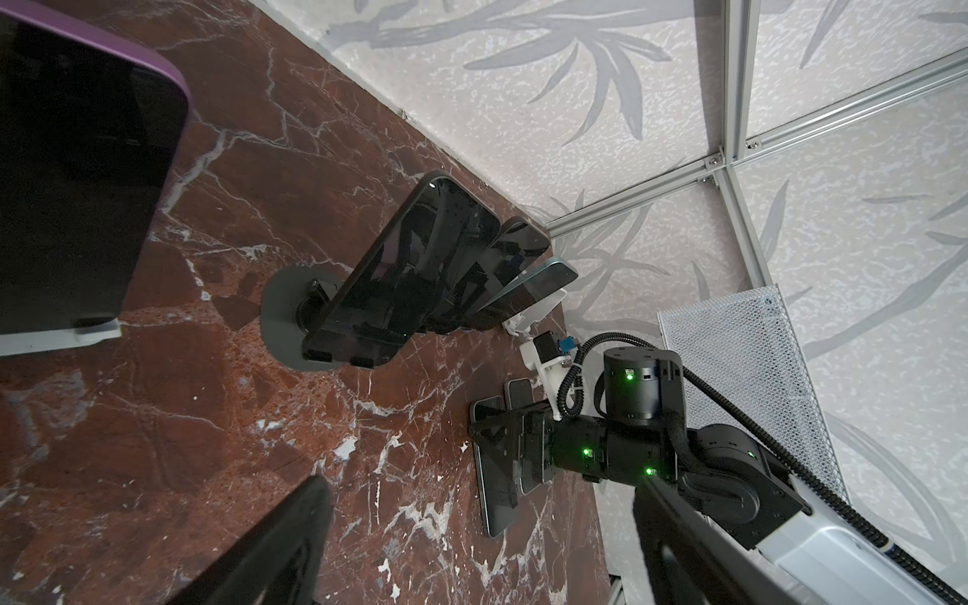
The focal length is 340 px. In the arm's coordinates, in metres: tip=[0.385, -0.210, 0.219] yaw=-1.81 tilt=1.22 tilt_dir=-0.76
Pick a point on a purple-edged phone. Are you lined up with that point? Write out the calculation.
Purple-edged phone: pixel (92, 93)
Spot straight below the gripper: (198, 497)
Gap right in the image ≈ -0.103 m
Gap up in the image ≈ 0.097 m
Image right, in the arm's axes = (cos(yaw), sin(yaw)) = (cos(-1.81), sin(-1.81)) = (-0.237, -0.972)
Image up, in the arm's axes = (-sin(yaw), cos(yaw)) = (0.972, -0.237)
Move = gap right × image right + gap up × image up = -0.103 × (-0.237, -0.972) + 0.097 × (0.972, -0.237) = (0.119, 0.077) m
New position = tip + move = (0.385, -0.210) + (0.119, 0.077) = (0.504, -0.133) m
Length of the move = √(0.119² + 0.077²) = 0.142 m
Lined up (within 0.02 m)? 0.142 ≥ 0.02, so no
